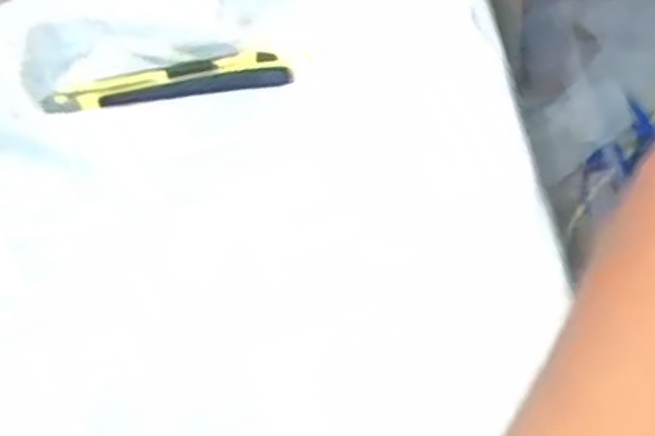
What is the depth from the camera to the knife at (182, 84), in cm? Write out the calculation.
Edges: (41, 100), (291, 68)
Real size across the view ≈ 17.6 cm
Size in the image = √((291 - 41)² + (100 - 68)²) = 252 px
Focal length ≈ 970 px
Depth = focal length × real size / size in the image = 970 × 17.6 / 252 = 67.7 cm
